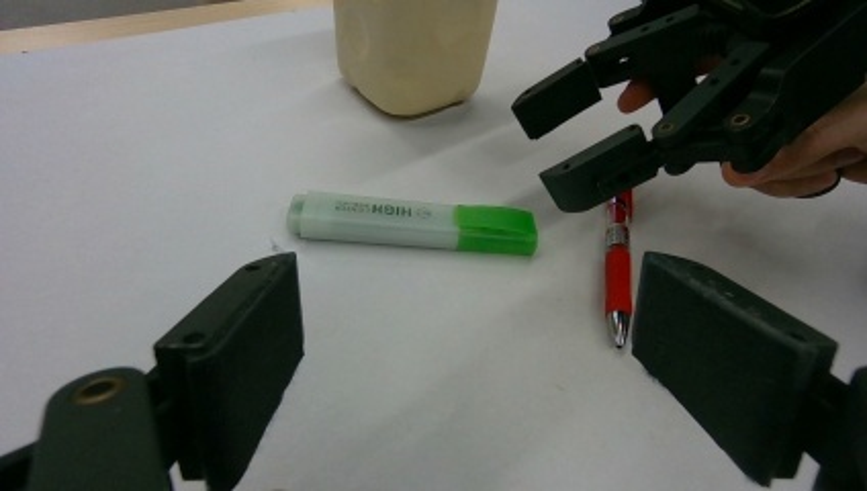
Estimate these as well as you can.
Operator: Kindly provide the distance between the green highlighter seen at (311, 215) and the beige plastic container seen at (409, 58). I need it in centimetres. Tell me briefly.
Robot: 11.7 centimetres or so.
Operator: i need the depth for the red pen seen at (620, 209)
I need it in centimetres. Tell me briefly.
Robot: Close to 24.5 centimetres.
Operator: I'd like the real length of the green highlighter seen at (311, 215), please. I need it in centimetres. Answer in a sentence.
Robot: I make the green highlighter seen at (311, 215) about 12.1 centimetres.
